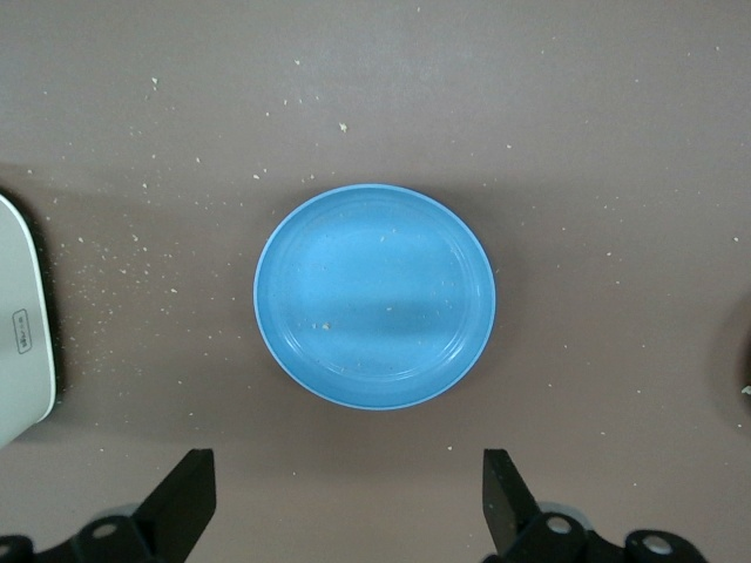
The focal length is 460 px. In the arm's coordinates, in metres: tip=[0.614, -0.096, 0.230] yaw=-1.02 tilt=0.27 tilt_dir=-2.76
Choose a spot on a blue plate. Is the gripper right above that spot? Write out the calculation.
Blue plate: at (373, 287)
Going straight down, the gripper lands at: (379, 265)
Gap right in the image ≈ -0.005 m
Gap up in the image ≈ -0.020 m
Image right, in the arm's axes = (cos(yaw), sin(yaw)) = (cos(-1.02), sin(-1.02)) = (0.523, -0.852)
Image up, in the arm's axes = (-sin(yaw), cos(yaw)) = (0.852, 0.523)
Move = gap right · image right + gap up · image up = -0.005 · (0.523, -0.852) + (-0.020) · (0.852, 0.523) = (-0.020, -0.006) m
Goal = tip + move = (0.614, -0.096) + (-0.020, -0.006) = (0.594, -0.102) m
Length of the move = √((-0.020)² + (-0.006)²) = 0.021 m
Lined up (within 0.02 m)? 0.021 ≥ 0.02, so no
